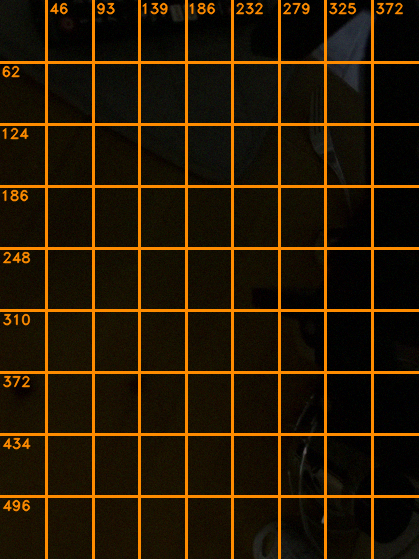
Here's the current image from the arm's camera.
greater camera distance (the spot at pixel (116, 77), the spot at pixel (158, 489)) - the spot at pixel (158, 489)
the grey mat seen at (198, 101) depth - 31 centimetres
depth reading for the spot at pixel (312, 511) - 40 centimetres
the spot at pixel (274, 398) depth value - 37 centimetres
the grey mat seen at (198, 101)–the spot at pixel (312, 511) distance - 36 centimetres
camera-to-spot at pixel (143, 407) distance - 32 centimetres
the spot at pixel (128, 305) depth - 31 centimetres
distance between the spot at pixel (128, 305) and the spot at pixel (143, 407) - 8 centimetres
